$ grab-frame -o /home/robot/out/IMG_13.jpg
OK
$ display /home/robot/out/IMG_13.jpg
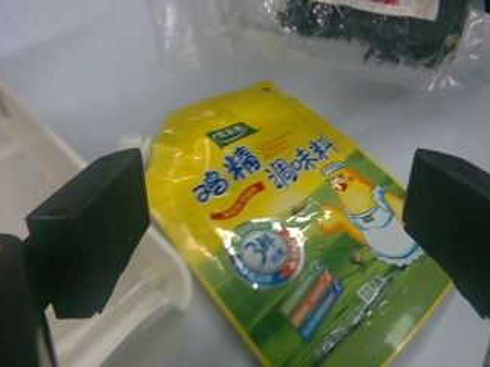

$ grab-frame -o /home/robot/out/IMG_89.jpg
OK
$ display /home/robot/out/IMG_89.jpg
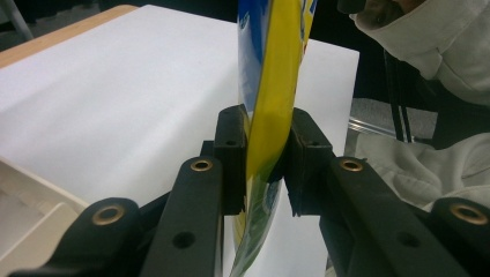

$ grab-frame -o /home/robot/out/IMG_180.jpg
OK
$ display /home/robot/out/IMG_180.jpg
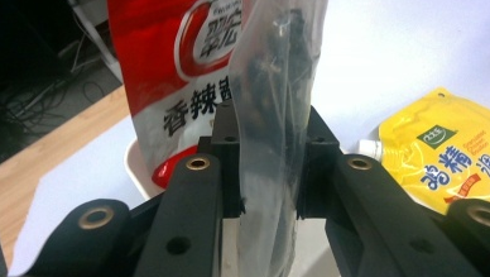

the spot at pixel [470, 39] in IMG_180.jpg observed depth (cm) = 35.4
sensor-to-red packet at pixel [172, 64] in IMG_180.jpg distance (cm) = 16.2
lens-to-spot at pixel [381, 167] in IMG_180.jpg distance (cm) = 7.6
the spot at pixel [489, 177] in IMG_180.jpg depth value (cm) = 22.7
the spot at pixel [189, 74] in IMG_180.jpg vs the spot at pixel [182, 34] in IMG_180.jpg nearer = spot at pixel [182, 34] in IMG_180.jpg
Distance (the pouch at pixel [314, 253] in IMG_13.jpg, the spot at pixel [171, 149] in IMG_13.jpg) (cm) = 11.2
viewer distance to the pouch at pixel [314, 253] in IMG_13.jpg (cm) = 18.0
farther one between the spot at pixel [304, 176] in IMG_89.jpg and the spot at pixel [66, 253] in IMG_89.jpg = spot at pixel [304, 176] in IMG_89.jpg
